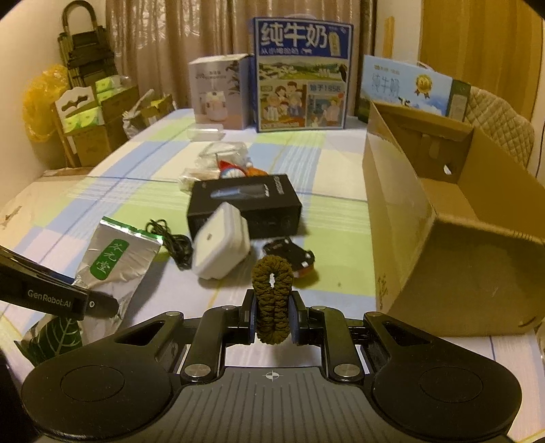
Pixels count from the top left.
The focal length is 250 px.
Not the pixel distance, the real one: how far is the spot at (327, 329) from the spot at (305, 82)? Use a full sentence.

The segment joining the spot at (327, 329) and the spot at (305, 82) has a length of 55.0 cm.

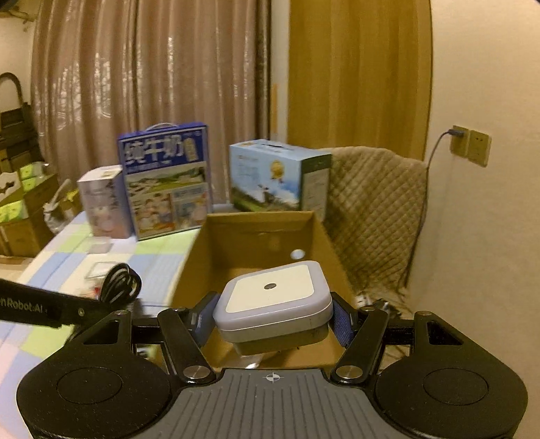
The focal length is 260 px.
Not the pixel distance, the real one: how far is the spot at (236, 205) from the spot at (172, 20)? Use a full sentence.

The segment joining the spot at (236, 205) and the spot at (172, 20) has a length of 132.0 cm.

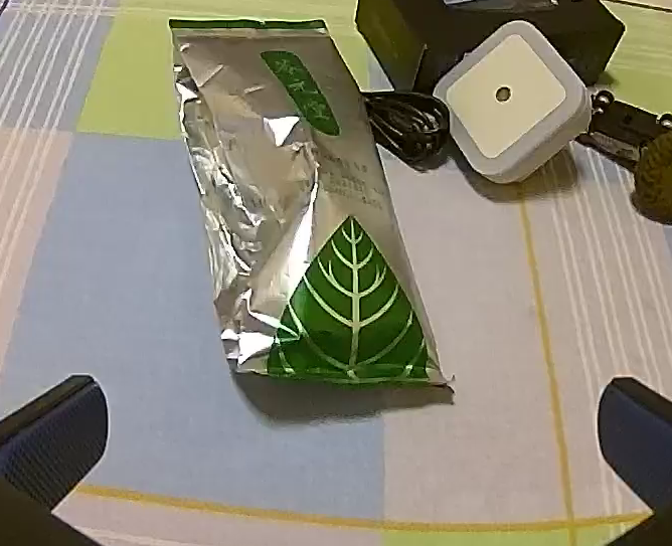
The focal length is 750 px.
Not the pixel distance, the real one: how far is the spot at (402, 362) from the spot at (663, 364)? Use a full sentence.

The segment joining the spot at (402, 362) and the spot at (663, 364) has a length of 11.9 cm.

